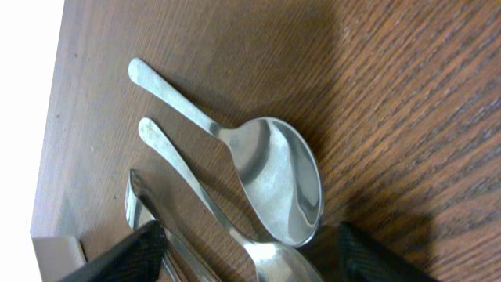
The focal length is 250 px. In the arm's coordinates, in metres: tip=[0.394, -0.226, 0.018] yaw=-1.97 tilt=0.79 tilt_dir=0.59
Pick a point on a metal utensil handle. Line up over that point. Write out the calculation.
Metal utensil handle: at (153, 137)
Spot straight below the gripper: (281, 218)
Offset right in the picture ~ -0.112 m
Offset up in the picture ~ 0.034 m
Picture right, in the arm's axes = (cos(yaw), sin(yaw)) = (cos(-1.97), sin(-1.97)) = (-0.389, -0.921)
Picture up, in the arm's axes = (-sin(yaw), cos(yaw)) = (0.921, -0.389)
Move = offset right * picture right + offset up * picture up = -0.112 * (-0.389, -0.921) + 0.034 * (0.921, -0.389) = (0.075, 0.090) m
Goal = tip + move = (0.394, -0.226) + (0.075, 0.090) = (0.469, -0.136) m
Length of the move = sqrt(0.075**2 + 0.090**2) = 0.117 m
Already lined up (within 0.02 m)? 0.117 >= 0.02, so no
